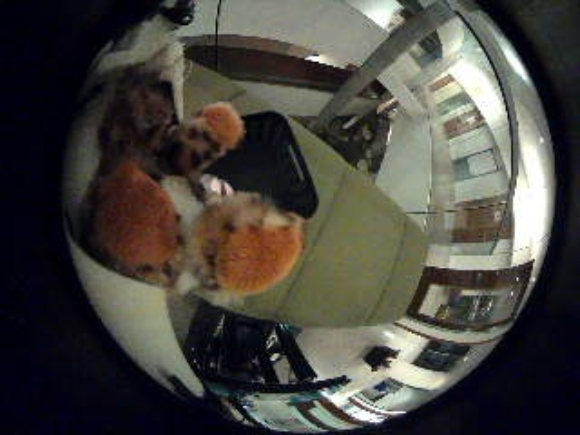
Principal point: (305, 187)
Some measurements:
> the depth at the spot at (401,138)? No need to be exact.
3.7 m
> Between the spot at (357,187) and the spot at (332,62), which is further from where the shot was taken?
the spot at (332,62)
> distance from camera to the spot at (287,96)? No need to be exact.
4.0 m
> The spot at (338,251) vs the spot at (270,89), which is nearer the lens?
the spot at (338,251)
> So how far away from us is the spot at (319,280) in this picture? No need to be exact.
0.5 m
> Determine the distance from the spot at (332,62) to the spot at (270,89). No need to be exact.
2.2 m
